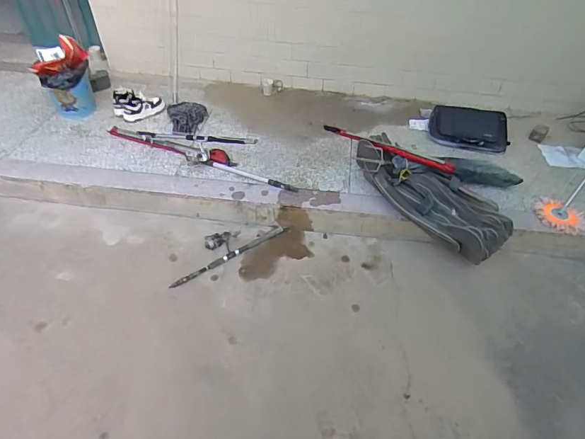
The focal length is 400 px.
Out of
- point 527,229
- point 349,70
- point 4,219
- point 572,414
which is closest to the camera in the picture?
point 572,414

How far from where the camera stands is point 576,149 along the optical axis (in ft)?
6.641

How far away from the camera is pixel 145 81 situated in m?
2.576

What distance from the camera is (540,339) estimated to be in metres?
1.479

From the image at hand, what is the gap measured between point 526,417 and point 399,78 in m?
1.861

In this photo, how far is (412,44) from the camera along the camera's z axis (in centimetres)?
227.4

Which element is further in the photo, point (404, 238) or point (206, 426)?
point (404, 238)

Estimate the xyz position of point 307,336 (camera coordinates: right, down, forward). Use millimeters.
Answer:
(60, 444, 1516)

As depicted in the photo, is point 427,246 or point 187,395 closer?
point 187,395

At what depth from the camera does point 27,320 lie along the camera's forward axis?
152.5 cm

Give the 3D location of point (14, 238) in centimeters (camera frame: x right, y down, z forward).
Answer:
(-124.5, 8.4, 189.2)

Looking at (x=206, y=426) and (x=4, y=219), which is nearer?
(x=206, y=426)

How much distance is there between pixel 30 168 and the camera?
1.941 meters

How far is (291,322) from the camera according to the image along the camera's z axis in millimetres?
1555

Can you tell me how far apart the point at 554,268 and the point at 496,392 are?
0.626 m

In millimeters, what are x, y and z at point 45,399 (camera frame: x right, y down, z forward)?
(-792, 581, 1349)

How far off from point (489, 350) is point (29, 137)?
91.44 inches

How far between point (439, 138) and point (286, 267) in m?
1.107

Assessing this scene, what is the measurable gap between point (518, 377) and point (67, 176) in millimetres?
2039

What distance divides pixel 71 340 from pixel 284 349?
0.765 m

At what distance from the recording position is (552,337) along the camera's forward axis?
4.930 feet

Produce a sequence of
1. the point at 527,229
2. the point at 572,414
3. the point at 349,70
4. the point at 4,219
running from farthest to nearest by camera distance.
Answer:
the point at 349,70 → the point at 4,219 → the point at 527,229 → the point at 572,414

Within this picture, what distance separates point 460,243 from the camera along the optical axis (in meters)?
1.555
